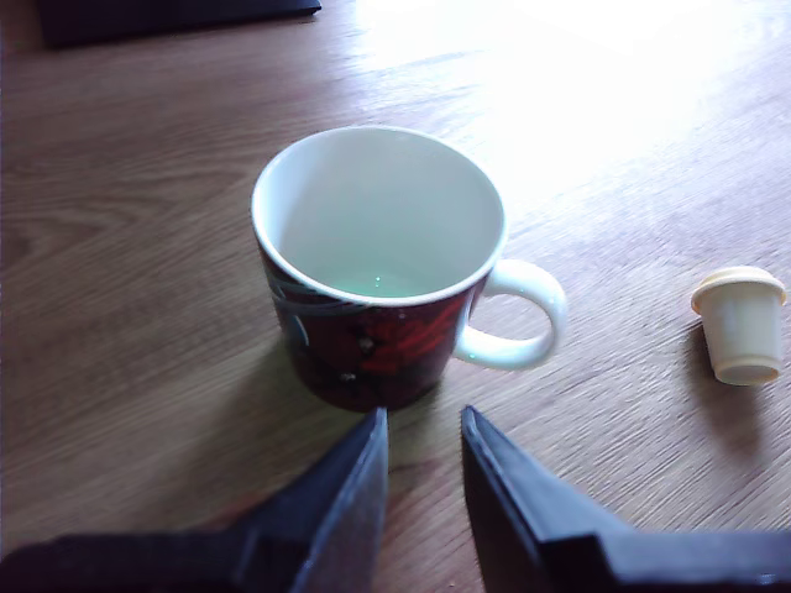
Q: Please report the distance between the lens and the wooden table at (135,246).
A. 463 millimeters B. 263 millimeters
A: B
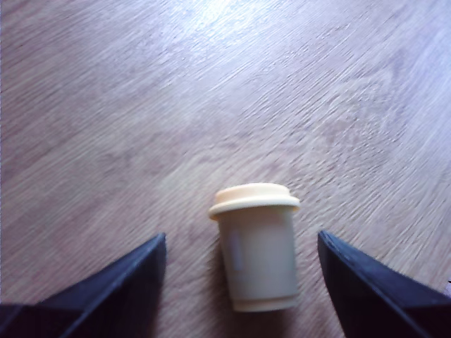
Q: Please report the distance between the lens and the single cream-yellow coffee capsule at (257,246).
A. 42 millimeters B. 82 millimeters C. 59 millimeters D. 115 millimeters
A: D
